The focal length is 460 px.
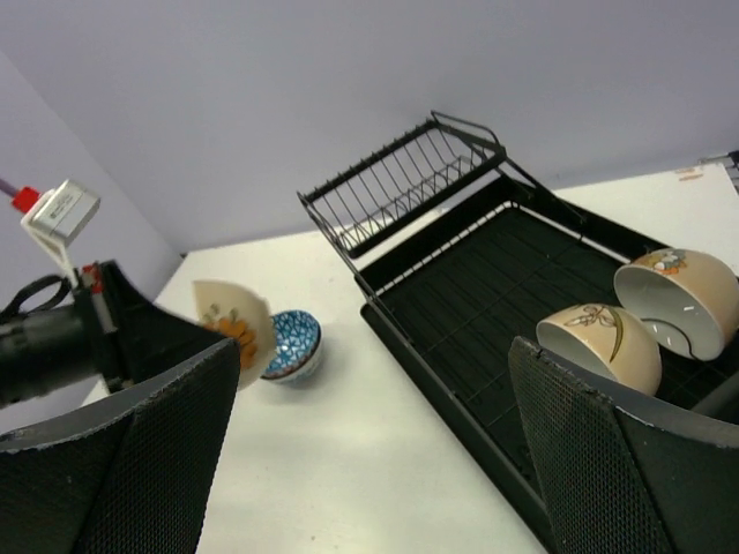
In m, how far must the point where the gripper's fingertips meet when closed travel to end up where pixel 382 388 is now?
0.486

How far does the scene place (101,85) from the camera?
844 millimetres

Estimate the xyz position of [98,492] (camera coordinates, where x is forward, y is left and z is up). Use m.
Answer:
(0.074, 0.046, -0.034)

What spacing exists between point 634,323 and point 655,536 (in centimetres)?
35.8

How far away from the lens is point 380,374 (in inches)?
25.10

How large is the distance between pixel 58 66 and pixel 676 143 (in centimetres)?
108.2

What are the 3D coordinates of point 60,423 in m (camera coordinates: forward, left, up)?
(0.083, 0.059, -0.026)

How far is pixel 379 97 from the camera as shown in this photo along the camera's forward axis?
2.452 feet

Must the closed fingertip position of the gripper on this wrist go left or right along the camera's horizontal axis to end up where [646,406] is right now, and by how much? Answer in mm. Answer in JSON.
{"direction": "right", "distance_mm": 54}

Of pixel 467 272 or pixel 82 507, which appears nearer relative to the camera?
pixel 82 507

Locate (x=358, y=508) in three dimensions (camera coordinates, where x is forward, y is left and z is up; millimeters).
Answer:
(515, 23, -256)

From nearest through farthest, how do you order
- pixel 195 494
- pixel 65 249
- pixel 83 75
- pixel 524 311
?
pixel 195 494 < pixel 65 249 < pixel 524 311 < pixel 83 75

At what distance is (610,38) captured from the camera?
61.8 centimetres

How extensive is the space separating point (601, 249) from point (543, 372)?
53.2 centimetres

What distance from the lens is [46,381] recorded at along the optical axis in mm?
307

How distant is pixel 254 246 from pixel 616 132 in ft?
2.437

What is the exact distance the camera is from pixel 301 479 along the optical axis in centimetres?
56.8

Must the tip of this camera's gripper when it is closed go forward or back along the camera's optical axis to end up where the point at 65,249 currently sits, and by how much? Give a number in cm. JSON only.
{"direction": "forward", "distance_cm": 15.1}

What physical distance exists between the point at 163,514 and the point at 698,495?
0.098 meters

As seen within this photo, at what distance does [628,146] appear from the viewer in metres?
0.720

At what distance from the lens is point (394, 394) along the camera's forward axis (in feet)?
1.984

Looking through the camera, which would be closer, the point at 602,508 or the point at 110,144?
the point at 602,508

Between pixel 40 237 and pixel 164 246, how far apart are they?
2.898 ft

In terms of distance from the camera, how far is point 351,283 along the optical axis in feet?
2.633

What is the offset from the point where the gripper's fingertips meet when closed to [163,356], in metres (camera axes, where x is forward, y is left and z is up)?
(0.191, 0.161, -0.036)

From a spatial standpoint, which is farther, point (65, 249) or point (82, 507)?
point (65, 249)

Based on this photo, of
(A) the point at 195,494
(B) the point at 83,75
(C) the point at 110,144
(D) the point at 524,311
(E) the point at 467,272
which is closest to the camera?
(A) the point at 195,494
